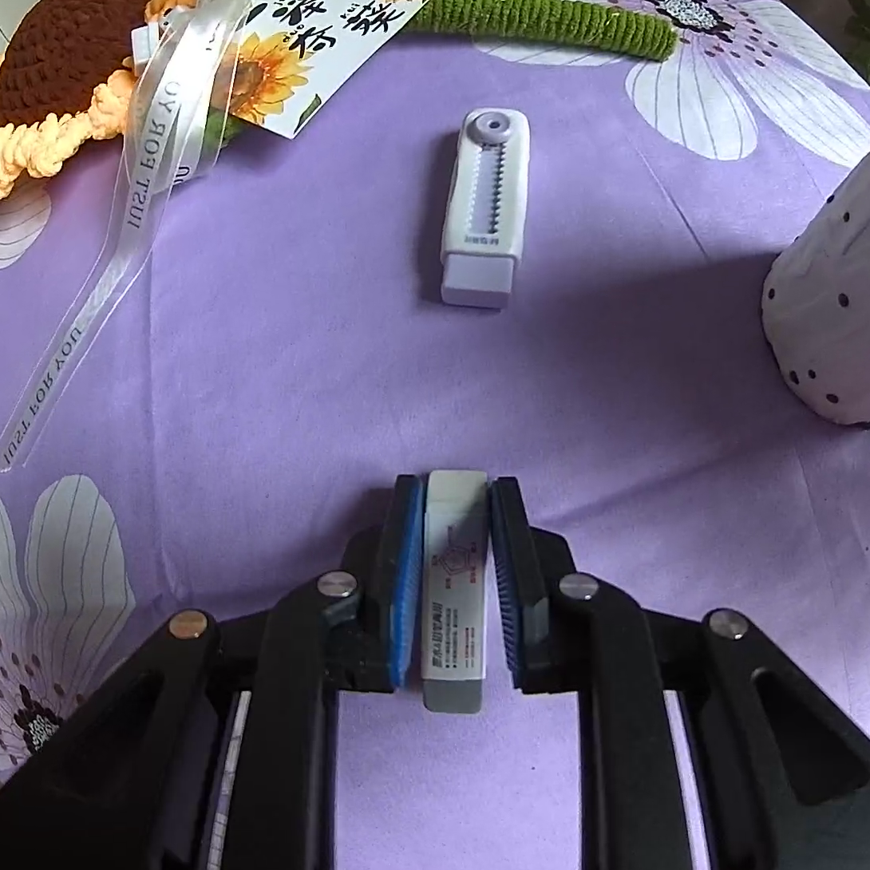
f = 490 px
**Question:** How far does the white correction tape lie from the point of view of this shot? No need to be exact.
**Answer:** It's 15 centimeters away.

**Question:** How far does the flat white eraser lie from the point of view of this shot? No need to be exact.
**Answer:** It's 11 centimeters away.

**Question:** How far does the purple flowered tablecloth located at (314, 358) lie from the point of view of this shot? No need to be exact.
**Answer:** It's 15 centimeters away.

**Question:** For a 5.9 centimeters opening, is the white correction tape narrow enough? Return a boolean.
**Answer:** true

